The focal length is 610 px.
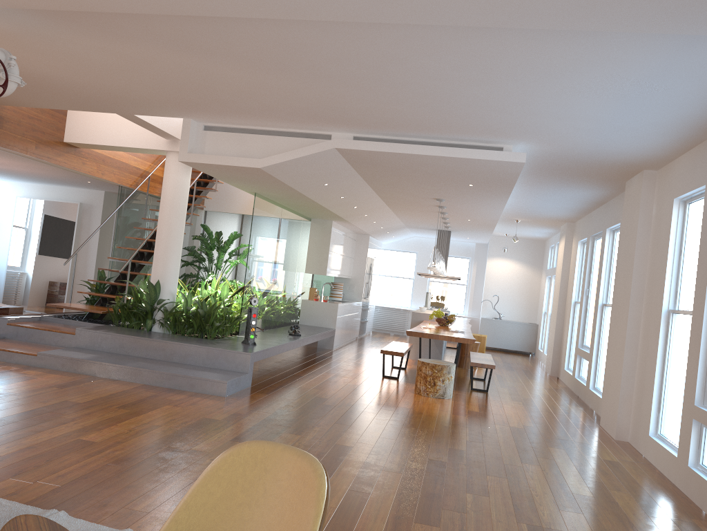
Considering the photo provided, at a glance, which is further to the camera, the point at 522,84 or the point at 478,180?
the point at 478,180

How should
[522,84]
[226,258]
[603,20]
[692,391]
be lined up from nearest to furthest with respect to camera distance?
[603,20] < [522,84] < [692,391] < [226,258]

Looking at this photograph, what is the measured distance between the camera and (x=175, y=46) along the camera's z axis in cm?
415

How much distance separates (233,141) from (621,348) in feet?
14.7

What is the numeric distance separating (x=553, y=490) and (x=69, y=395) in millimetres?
3990

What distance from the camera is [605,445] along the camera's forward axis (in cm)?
578

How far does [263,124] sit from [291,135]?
0.30 m

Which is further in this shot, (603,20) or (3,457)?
(3,457)

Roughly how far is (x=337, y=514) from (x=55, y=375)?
3940mm

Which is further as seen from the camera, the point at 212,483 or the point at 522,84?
the point at 522,84

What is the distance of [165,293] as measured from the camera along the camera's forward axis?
24.5ft

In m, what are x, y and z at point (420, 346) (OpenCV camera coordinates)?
(0.89, 1.07, 8.16)

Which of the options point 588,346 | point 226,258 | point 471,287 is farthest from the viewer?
point 471,287

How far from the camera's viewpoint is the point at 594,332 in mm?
8175

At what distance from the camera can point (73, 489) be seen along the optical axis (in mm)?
3262

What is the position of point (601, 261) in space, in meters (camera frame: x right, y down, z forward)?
(3.33, -0.05, 8.24)

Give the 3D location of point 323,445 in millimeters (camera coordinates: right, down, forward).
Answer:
(-228, 1368, 4657)

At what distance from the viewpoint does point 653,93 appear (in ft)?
13.1

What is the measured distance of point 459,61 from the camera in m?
3.81

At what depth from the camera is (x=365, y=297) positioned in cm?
1367

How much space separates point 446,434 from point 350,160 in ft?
9.67

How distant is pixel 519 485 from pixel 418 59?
2.94 meters

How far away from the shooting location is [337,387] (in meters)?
7.17
